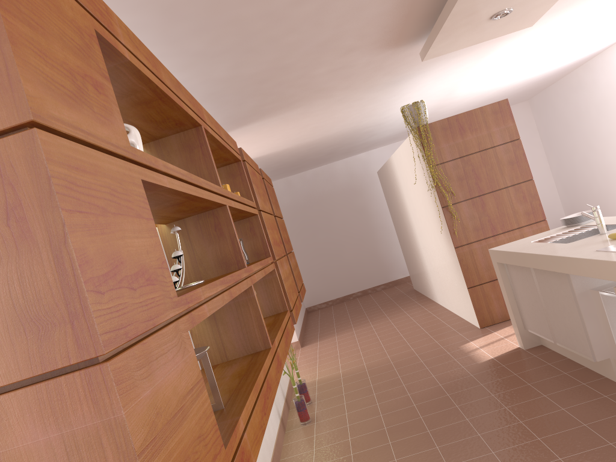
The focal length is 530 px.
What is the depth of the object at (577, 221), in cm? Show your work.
Edges: (563, 225), (590, 219)
True size ~ 20.9 cm
Size in the image = sqrt((590 - 563)**2 + (225 - 219)**2) = 28 px
Distance = focal length * true size / size in the image = 530 * 20.9 / 28 = 395.6 cm
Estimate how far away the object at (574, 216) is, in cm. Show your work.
Edges: (560, 219), (592, 216)
True size ~ 24.3 cm
Size in the image = sqrt((592 - 560)**2 + (219 - 216)**2) = 32 px
Distance = focal length * true size / size in the image = 530 * 24.3 / 32 = 402.5 cm
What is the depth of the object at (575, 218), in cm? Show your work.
Edges: (562, 224), (590, 218)
True size ~ 21.0 cm
Size in the image = sqrt((590 - 562)**2 + (224 - 218)**2) = 29 px
Distance = focal length * true size / size in the image = 530 * 21.0 / 29 = 383.8 cm
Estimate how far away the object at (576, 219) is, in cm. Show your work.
Edges: (562, 223), (591, 219)
True size ~ 22.3 cm
Size in the image = sqrt((591 - 562)**2 + (223 - 219)**2) = 29 px
Distance = focal length * true size / size in the image = 530 * 22.3 / 29 = 407.6 cm
